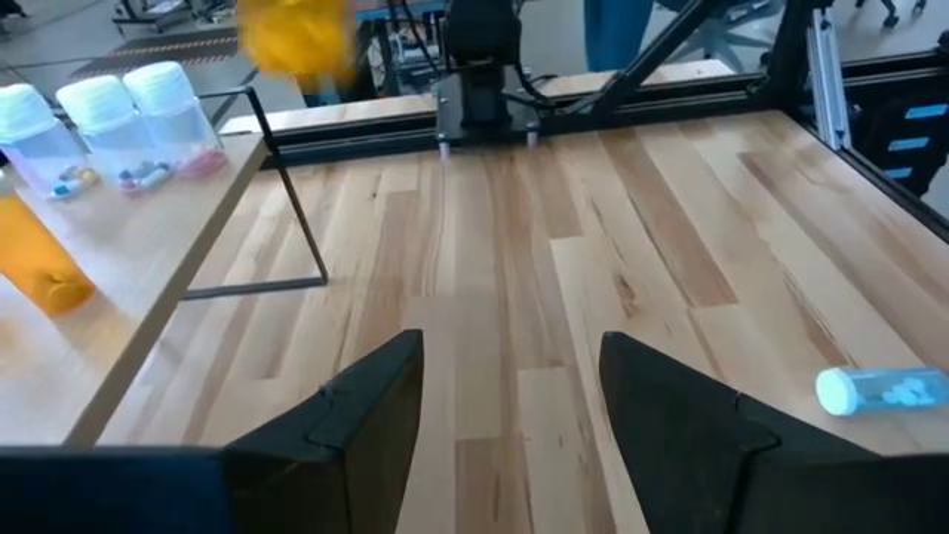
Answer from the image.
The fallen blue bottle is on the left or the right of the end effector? Right.
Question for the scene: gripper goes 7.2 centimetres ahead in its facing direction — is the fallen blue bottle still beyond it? Yep.
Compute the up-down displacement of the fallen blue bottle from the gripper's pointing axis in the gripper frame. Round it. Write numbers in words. Eleven centimetres down.
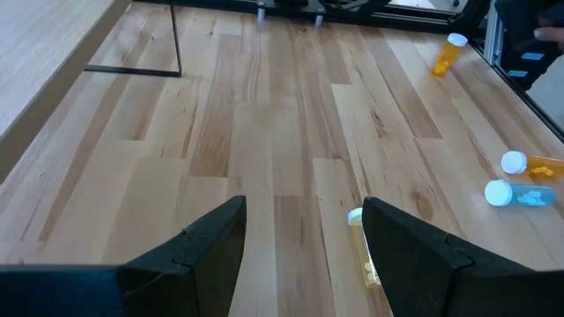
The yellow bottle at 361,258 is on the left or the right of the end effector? Right.
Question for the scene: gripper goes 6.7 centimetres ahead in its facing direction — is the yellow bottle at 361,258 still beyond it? Yep.
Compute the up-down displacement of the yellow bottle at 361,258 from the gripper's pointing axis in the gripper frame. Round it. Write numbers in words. Eleven centimetres down.
